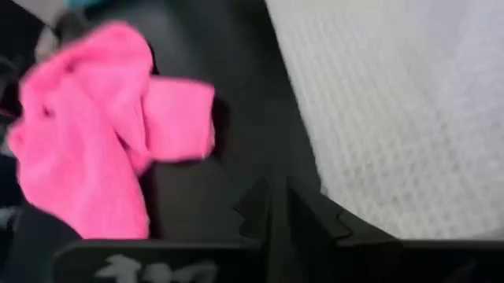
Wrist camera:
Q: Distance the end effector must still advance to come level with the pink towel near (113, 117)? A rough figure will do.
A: 12 cm.
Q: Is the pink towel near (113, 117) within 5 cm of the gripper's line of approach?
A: Nope.
